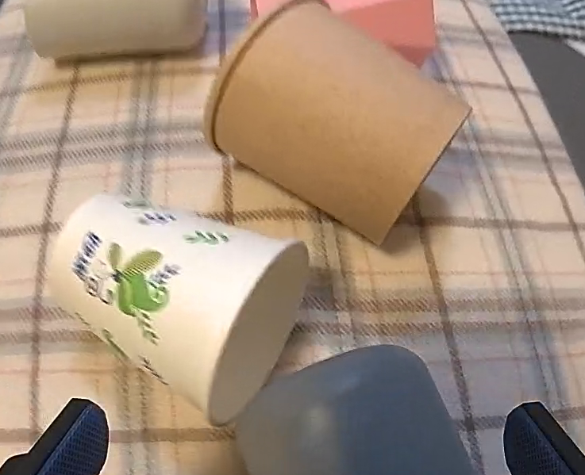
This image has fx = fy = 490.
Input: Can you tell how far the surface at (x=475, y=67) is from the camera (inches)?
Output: About 11.8 inches from the camera.
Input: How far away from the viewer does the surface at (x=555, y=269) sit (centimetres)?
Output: Looks like 22.9 centimetres.
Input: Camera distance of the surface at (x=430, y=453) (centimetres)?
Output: 12.1 centimetres.
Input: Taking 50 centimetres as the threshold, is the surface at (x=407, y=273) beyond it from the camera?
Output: No
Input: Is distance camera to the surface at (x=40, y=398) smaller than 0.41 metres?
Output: Yes
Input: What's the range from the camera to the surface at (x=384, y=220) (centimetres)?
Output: Close to 18.7 centimetres.
